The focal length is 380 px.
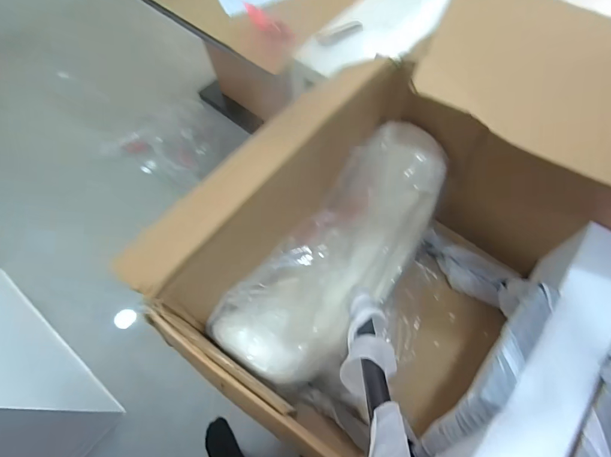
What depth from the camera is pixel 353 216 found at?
79.3 centimetres

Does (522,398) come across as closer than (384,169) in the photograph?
Yes

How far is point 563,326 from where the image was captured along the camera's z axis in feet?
1.818

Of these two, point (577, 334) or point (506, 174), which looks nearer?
point (577, 334)

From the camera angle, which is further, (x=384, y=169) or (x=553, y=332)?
(x=384, y=169)

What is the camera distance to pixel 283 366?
59.3cm

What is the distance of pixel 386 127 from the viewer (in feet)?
2.504

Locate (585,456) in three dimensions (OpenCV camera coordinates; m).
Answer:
(0.348, 0.284, 0.470)

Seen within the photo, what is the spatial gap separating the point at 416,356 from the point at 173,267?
0.559 m

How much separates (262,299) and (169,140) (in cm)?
132.2

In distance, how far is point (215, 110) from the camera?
206.7 cm

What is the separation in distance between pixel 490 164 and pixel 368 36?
16.94 inches

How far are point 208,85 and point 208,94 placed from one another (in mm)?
49

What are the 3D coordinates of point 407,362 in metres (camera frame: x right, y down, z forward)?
(0.215, 0.283, 0.795)

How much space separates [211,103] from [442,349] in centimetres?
178.5

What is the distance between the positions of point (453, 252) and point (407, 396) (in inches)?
12.59

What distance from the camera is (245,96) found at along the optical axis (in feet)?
5.789

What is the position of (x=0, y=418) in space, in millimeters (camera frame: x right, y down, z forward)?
(-948, 592, 1175)

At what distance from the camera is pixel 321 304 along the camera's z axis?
0.749m

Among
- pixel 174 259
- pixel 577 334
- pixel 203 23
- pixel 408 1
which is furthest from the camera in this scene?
pixel 203 23

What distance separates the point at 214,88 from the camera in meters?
2.075

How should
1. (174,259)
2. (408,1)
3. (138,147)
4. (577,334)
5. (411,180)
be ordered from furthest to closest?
(138,147)
(408,1)
(411,180)
(577,334)
(174,259)

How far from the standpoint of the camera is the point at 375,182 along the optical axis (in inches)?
30.19
